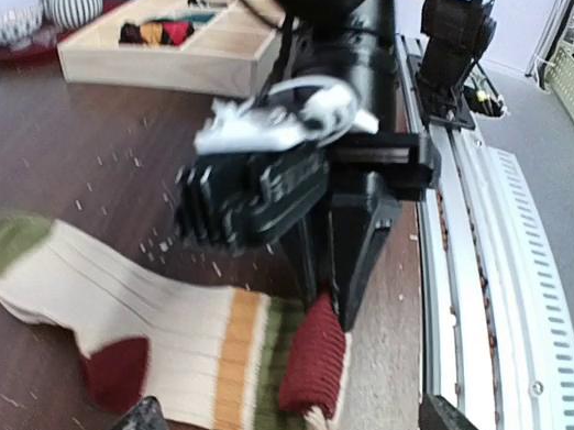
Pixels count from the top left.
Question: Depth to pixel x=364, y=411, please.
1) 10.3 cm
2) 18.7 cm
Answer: 2

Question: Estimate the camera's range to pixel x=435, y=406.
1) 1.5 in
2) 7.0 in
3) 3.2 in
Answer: 3

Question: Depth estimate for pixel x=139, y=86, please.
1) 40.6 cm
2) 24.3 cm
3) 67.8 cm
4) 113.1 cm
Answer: 1

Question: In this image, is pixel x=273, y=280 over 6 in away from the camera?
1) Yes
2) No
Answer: 1

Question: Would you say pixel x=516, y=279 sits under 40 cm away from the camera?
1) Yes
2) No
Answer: 1

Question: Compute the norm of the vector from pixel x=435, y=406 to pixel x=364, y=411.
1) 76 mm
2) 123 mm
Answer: 2

